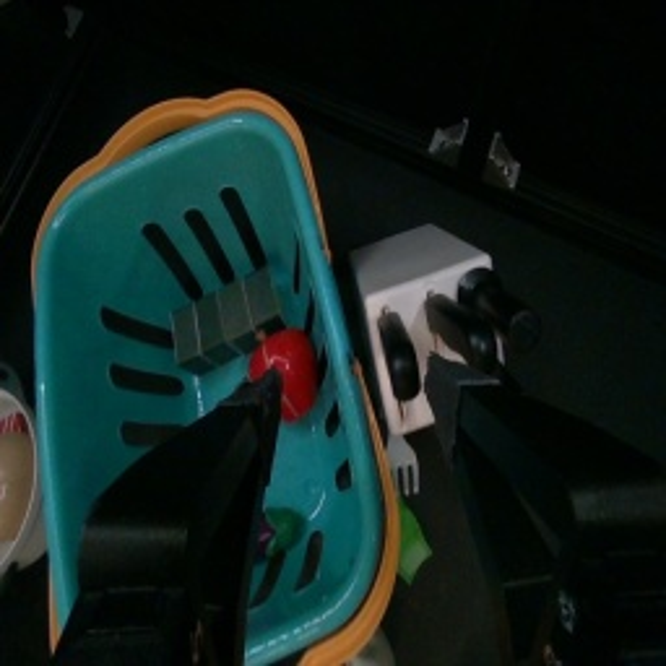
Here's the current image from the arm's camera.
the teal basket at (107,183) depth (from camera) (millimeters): 282
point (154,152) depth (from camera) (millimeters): 282
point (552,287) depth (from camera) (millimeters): 375
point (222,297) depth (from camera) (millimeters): 354
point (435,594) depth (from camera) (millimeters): 335
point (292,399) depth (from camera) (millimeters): 327
